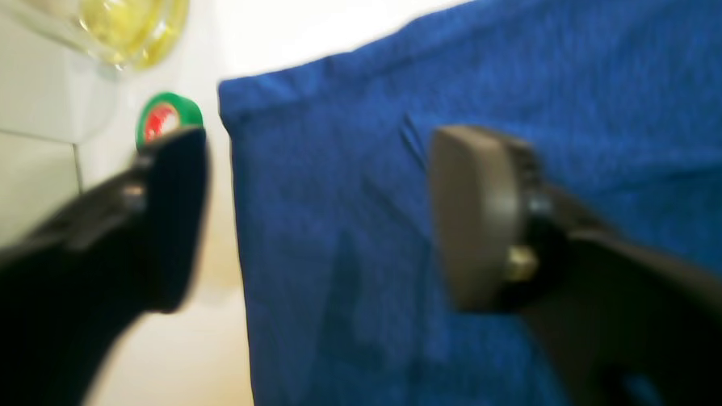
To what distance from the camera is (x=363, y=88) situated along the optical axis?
241 millimetres

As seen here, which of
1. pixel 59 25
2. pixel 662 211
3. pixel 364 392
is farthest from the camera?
pixel 59 25

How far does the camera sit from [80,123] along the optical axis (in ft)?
1.151

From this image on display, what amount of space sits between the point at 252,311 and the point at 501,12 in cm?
21.4

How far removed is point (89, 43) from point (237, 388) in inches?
10.90

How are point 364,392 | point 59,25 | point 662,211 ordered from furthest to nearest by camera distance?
point 59,25 → point 364,392 → point 662,211

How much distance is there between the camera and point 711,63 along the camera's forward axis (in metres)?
0.172

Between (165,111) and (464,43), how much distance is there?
203 mm

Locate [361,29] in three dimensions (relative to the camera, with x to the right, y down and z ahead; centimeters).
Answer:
(0.0, -9.8, 24.2)

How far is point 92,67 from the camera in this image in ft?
1.148

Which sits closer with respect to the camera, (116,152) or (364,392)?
(364,392)

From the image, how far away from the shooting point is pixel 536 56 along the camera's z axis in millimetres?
200

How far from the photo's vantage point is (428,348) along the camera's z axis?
0.224 metres

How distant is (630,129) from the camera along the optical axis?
18.5cm

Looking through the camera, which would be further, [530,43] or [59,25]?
[59,25]

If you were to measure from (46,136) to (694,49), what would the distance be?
1.352 ft

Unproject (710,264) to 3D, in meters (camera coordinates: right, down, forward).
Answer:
(0.131, 0.023, 0.175)

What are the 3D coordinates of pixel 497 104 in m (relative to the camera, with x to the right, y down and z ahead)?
(0.063, -0.046, 0.208)

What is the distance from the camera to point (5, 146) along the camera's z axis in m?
0.300

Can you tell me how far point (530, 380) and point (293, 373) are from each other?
0.126 m

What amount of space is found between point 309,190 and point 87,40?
0.225 m

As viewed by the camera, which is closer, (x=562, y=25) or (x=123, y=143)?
(x=562, y=25)

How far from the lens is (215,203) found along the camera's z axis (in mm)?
289
